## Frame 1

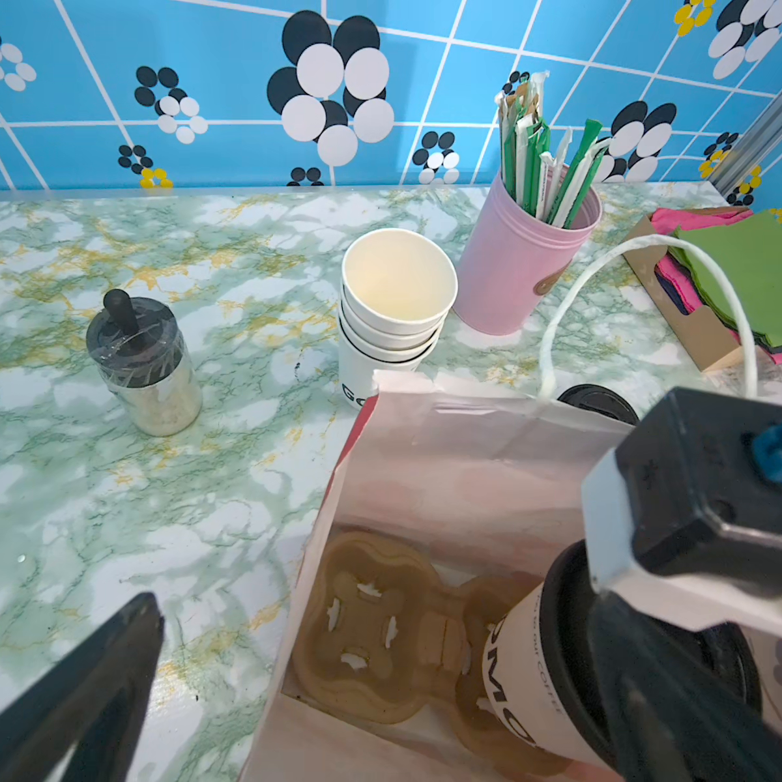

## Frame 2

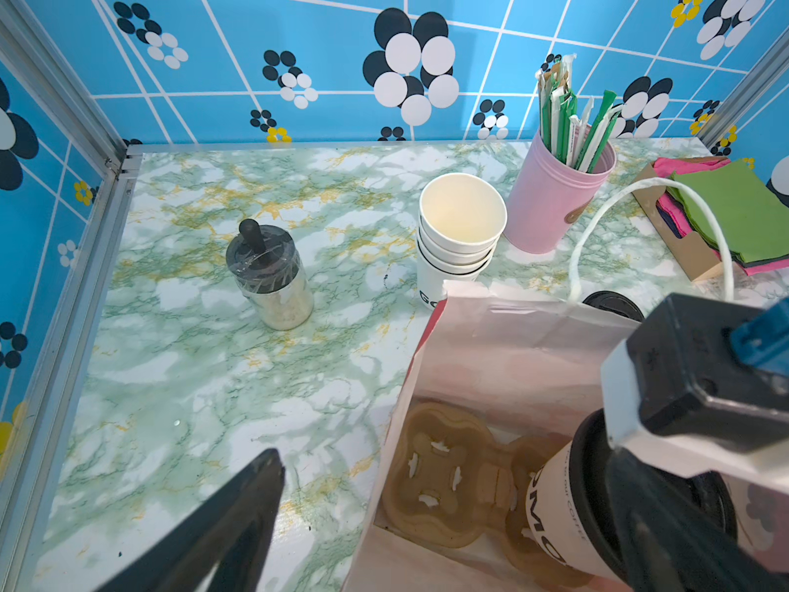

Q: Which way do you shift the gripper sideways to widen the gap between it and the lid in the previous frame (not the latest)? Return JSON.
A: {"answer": "right"}
